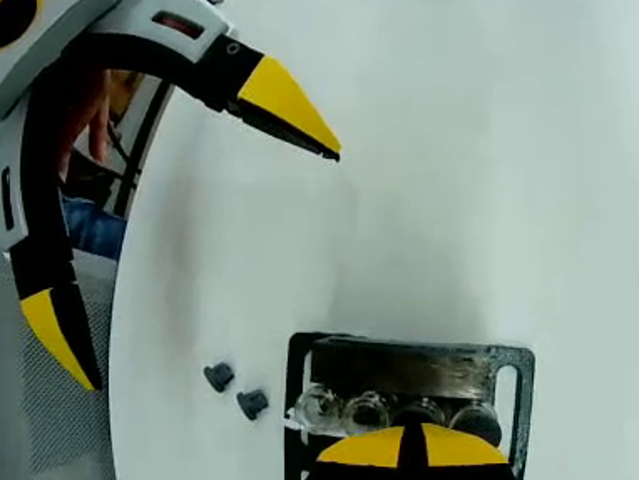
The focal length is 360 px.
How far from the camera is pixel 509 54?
21.0cm

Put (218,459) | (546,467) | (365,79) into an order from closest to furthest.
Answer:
(546,467), (218,459), (365,79)

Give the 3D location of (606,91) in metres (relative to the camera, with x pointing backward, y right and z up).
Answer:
(-0.177, 0.197, 0.115)

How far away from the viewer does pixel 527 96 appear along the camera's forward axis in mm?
196

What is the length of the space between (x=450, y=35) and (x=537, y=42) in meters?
0.07

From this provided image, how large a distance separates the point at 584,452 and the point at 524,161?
178 mm

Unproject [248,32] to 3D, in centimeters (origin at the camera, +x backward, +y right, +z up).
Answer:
(-31.0, -8.3, 20.5)

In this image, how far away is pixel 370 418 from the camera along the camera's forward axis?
0.13m

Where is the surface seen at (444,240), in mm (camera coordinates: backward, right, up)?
(-189, 69, 0)

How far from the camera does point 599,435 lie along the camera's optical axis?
12.6 cm

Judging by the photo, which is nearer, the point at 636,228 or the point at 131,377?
the point at 636,228

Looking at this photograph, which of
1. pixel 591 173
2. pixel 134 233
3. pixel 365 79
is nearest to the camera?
pixel 591 173

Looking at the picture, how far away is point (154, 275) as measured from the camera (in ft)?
0.84

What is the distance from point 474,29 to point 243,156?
0.20m

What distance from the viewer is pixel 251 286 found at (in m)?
0.22

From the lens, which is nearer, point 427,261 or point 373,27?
point 427,261

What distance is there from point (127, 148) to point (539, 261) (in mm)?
1528

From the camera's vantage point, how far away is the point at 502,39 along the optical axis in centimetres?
21.6

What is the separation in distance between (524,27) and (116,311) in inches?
16.07

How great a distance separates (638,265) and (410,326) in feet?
0.47

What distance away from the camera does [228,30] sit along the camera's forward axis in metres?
0.14

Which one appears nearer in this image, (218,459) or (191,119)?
(218,459)

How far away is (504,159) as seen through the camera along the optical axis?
190 mm
